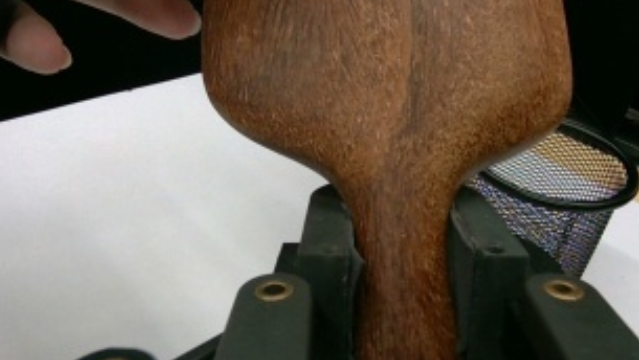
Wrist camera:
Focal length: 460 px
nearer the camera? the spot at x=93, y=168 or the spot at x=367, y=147 the spot at x=367, y=147
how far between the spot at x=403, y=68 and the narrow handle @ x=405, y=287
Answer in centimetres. 3.6 cm
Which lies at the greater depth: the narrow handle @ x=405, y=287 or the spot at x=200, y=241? the spot at x=200, y=241
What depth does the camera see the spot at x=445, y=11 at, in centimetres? 7.7 cm
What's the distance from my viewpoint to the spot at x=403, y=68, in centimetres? 7.6 cm
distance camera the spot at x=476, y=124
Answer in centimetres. 7.5 cm
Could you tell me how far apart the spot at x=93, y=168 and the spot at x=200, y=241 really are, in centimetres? 13.4 cm
